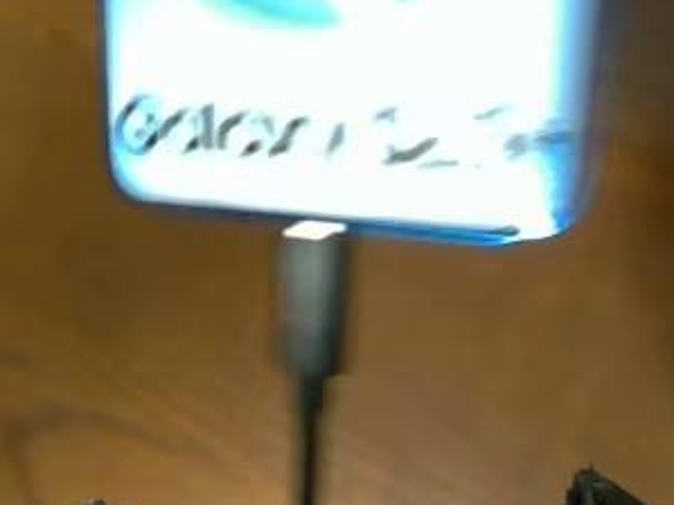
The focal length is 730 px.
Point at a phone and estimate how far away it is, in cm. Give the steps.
Position in the image: (350, 30)
Edges: (107, 64), (591, 64)
Size in pixels = 591 − 107 = 484 px
Real size ≈ 7.4 cm
Distance = focal length × real size / size in pixels = 730 × 7.4 / 484 = 11.2 cm
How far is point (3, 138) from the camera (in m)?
0.453
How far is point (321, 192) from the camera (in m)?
0.107
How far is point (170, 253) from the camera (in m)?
0.376
